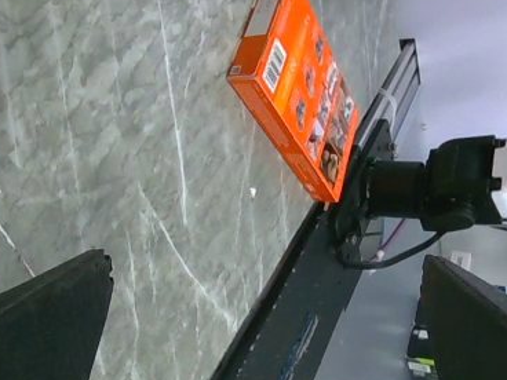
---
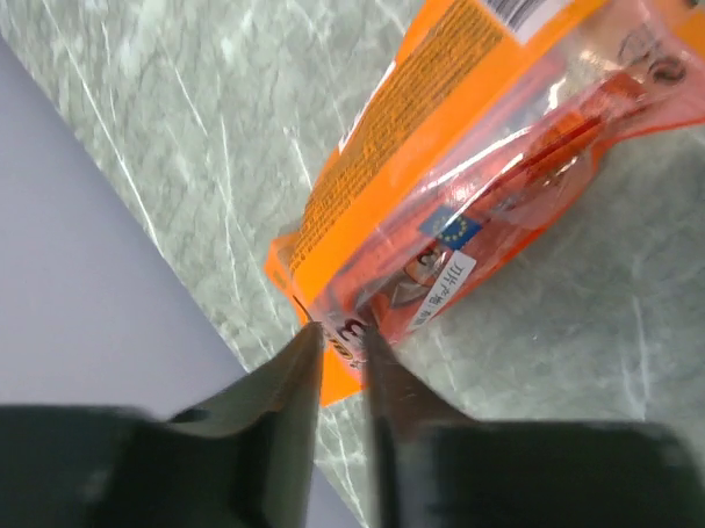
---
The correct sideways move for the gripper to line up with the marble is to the left.
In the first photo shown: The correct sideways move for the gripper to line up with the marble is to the left.
